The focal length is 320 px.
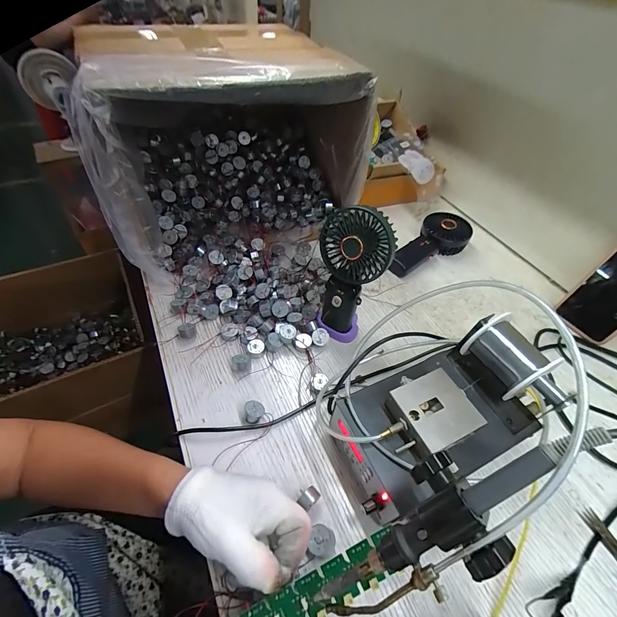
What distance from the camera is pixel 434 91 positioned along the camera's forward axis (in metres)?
0.65

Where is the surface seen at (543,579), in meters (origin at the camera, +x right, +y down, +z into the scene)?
(0.214, 0.247, 0.293)

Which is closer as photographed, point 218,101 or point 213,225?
point 218,101

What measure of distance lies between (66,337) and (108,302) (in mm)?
111

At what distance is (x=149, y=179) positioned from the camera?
1.654 feet

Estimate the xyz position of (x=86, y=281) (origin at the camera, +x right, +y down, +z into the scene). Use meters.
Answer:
(-0.450, -0.055, 0.651)

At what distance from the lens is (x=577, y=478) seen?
1.146 feet

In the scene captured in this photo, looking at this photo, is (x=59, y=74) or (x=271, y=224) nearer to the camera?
(x=271, y=224)

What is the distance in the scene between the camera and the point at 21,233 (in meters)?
1.32

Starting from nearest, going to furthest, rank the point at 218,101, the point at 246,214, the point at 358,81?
1. the point at 218,101
2. the point at 358,81
3. the point at 246,214

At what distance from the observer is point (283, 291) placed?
0.47 meters

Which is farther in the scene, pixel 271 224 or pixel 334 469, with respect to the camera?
pixel 271 224

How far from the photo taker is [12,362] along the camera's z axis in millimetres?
629

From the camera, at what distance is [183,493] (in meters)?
0.26

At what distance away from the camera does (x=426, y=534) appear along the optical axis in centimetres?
19.5

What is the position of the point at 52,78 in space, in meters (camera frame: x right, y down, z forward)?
(-0.772, -0.694, 0.966)

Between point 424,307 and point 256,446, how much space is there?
0.32m

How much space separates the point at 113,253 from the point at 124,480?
0.49 meters

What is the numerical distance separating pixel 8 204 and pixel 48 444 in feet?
5.26

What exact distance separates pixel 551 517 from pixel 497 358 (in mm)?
177

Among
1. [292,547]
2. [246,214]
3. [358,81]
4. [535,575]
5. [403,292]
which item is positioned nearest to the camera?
[292,547]

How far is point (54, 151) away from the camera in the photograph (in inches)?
45.27

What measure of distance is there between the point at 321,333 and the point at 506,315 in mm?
217
